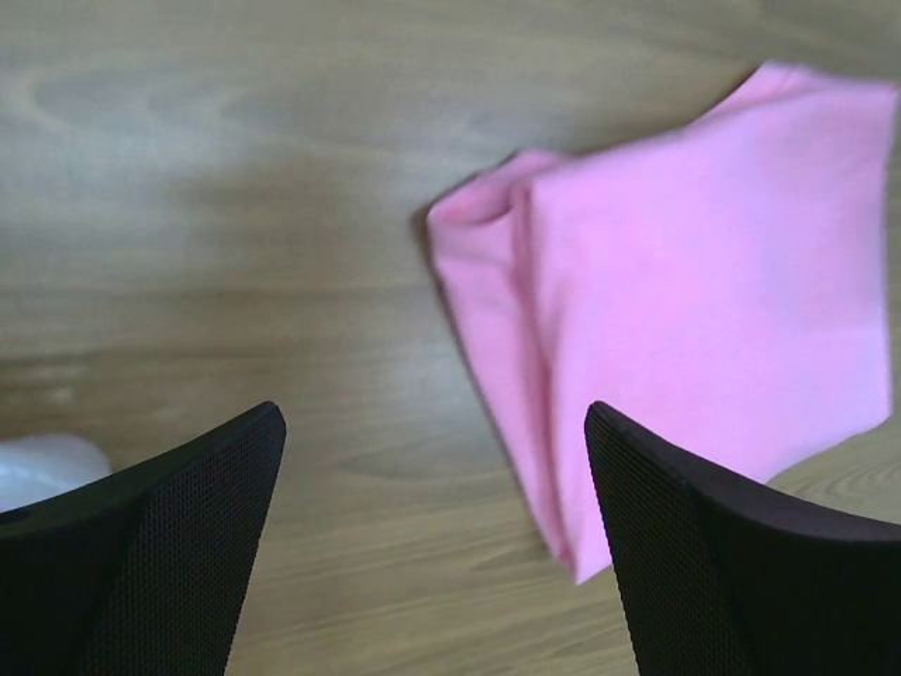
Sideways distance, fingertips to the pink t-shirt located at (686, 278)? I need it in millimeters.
113 to the right

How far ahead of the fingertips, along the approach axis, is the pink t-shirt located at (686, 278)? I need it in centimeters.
10

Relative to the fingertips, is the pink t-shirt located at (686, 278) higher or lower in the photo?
higher

